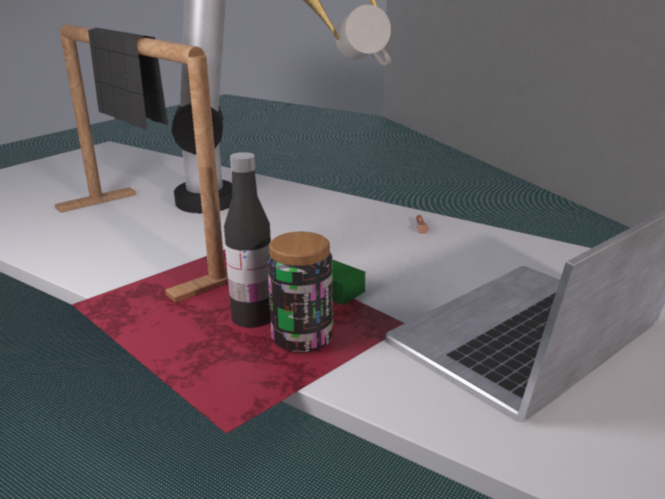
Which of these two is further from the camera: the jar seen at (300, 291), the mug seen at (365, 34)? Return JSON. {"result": "mug"}
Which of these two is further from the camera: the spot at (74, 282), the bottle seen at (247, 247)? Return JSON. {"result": "spot at (74, 282)"}
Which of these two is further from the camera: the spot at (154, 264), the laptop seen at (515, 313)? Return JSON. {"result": "spot at (154, 264)"}
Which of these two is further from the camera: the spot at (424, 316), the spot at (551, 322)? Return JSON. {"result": "spot at (424, 316)"}
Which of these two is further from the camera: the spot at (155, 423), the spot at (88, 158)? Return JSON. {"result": "spot at (155, 423)"}
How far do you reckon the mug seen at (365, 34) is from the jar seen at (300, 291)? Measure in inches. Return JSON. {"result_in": 23.9}
